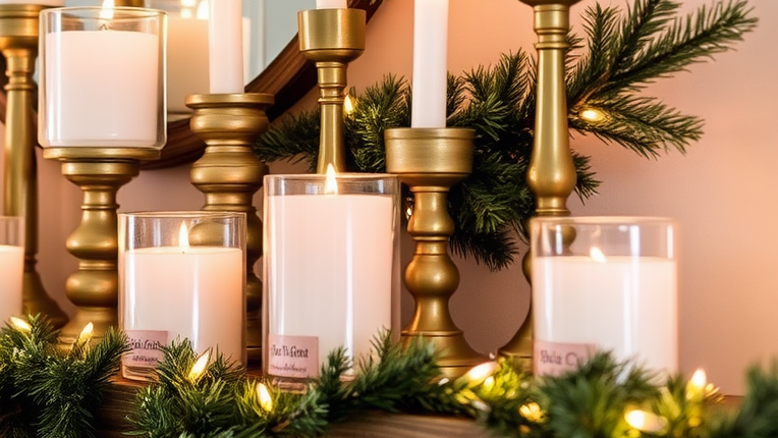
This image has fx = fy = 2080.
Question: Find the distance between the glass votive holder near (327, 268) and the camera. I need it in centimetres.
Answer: 141.7 centimetres

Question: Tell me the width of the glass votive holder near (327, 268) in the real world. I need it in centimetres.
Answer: 9.4 centimetres

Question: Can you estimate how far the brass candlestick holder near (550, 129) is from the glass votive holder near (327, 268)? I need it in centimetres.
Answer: 18.0 centimetres

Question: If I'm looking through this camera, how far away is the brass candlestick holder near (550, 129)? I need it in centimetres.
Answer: 142.6 centimetres

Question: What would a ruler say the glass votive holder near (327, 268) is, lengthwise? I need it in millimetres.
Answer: 142 millimetres

